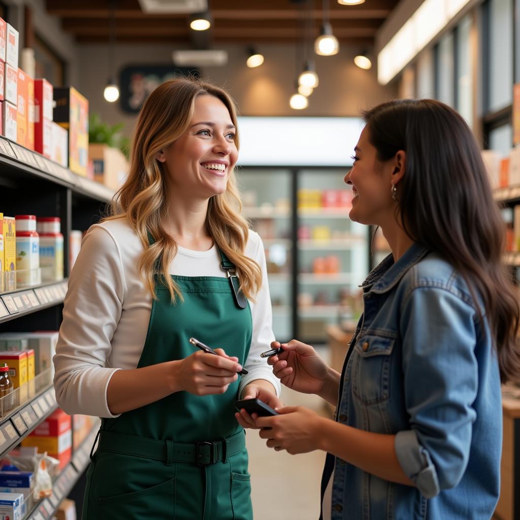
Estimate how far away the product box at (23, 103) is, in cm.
218.4
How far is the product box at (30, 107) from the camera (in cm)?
231.6
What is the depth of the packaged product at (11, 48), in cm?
204.1
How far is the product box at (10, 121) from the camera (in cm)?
202.0
